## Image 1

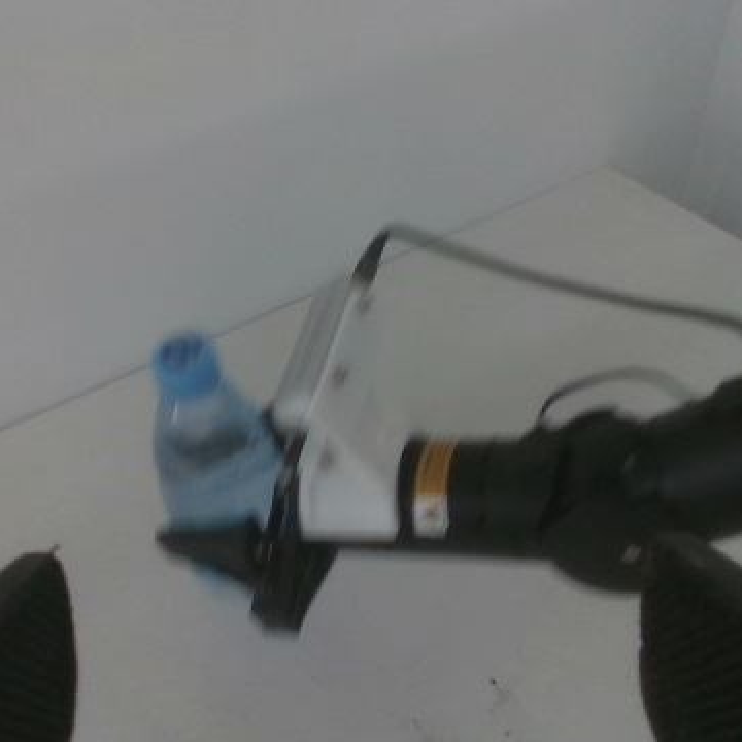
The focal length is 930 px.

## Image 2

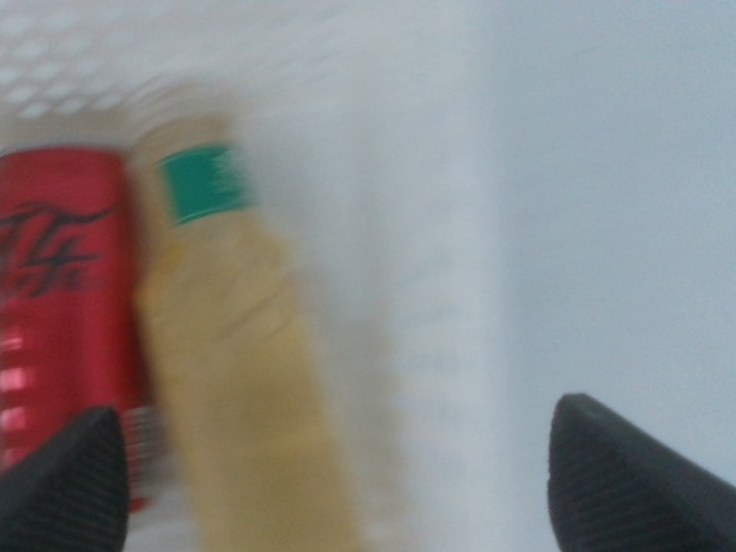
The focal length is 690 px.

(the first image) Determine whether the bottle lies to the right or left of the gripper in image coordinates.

Left

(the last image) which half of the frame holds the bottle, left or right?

Left

